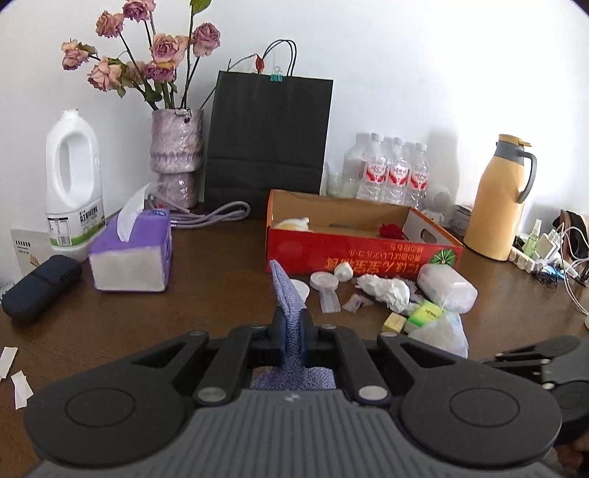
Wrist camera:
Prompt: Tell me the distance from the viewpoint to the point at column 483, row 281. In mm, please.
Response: 440 millimetres.

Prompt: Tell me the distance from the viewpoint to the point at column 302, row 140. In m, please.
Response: 0.543 metres.

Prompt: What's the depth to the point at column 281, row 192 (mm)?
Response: 562 millimetres.

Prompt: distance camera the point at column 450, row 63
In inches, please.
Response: 21.8 inches.

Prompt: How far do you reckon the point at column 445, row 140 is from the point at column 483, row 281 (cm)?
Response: 43.0 centimetres.

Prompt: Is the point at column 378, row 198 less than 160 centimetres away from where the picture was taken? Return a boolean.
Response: True

